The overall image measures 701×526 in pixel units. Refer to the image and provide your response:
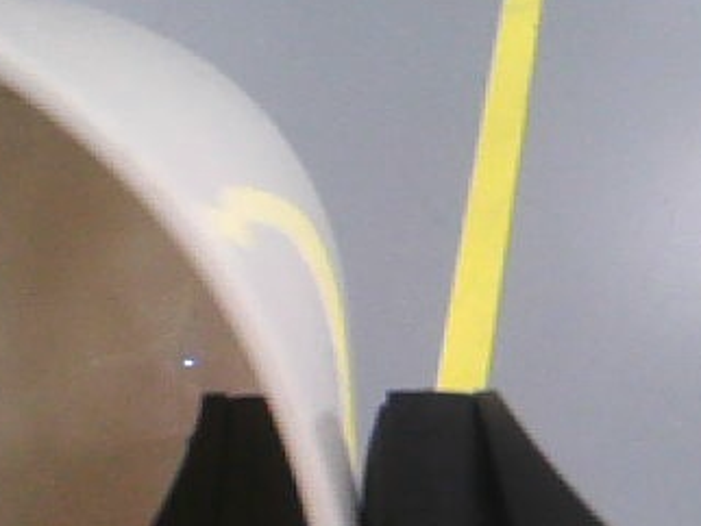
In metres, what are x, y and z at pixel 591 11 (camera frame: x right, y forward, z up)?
(0.334, 1.474, 0.349)

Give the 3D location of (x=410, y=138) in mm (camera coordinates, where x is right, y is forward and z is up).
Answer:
(76, 1356, 159)

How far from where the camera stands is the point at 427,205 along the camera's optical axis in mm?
1294

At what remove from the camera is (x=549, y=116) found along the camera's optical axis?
1.368m

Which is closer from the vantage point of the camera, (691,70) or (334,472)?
(334,472)

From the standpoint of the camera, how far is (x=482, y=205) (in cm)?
129.6

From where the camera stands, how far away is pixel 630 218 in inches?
50.17

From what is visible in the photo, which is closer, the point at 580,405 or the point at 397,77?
the point at 580,405

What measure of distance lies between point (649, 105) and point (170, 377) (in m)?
1.276

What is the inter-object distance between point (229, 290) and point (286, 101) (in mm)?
1325

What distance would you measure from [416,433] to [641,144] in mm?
1289

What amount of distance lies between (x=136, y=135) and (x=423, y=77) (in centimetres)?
134.1

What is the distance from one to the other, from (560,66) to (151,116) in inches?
53.84

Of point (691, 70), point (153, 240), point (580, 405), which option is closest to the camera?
point (153, 240)

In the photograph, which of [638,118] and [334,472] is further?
[638,118]

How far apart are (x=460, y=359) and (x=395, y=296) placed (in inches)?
4.15

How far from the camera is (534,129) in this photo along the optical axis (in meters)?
1.360

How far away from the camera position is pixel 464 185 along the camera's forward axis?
1310 millimetres

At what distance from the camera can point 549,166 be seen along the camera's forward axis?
1.323 metres

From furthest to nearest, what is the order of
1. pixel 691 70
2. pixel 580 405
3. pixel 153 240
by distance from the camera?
pixel 691 70
pixel 580 405
pixel 153 240

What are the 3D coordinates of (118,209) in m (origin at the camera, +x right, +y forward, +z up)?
(-0.038, 0.178, 0.009)

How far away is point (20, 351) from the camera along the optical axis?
0.188 m

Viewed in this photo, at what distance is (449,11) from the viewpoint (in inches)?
58.36
